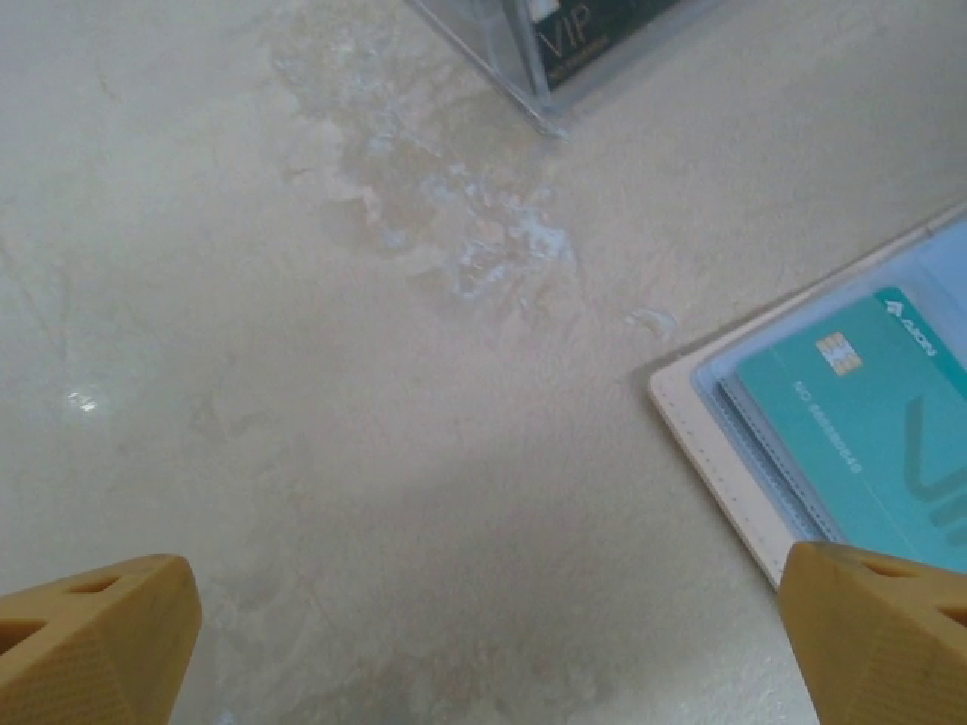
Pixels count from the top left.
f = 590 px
Q: If someone looked at this image through the back of the sheet, on which side of the teal credit card at [861, 393] would they see the dark VIP credit card at [579, 29], right or left?
A: right
Q: In image pixel coordinates, with x growing rightward, does the dark VIP credit card at [579, 29] have a larger x value than the teal credit card at [861, 393]?
A: no
